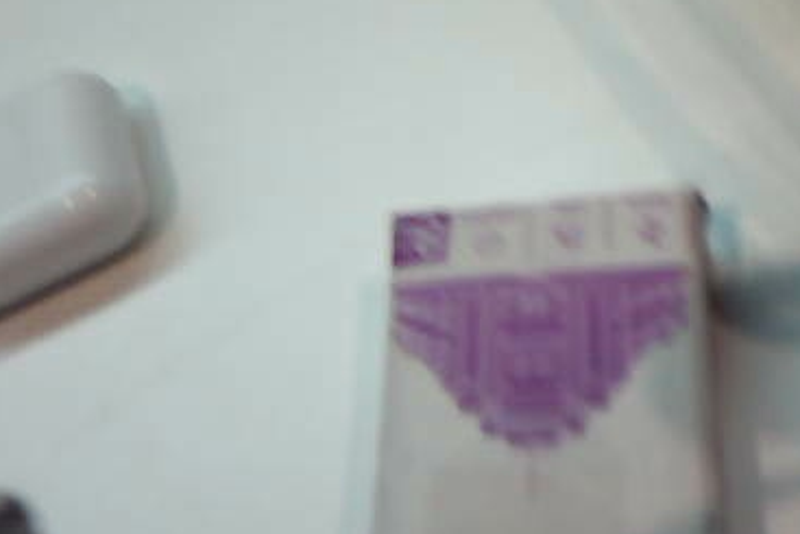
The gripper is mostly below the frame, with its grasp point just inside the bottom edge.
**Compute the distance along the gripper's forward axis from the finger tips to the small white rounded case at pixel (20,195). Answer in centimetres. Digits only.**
10.2

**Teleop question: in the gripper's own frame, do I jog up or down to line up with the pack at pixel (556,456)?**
down

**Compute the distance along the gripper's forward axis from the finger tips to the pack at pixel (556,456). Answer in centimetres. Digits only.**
3.6

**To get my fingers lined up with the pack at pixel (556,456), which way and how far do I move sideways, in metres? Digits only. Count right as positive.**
+0.012

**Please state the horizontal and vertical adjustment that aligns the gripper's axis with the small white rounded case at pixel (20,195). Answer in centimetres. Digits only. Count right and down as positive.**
-9.4, +2.9

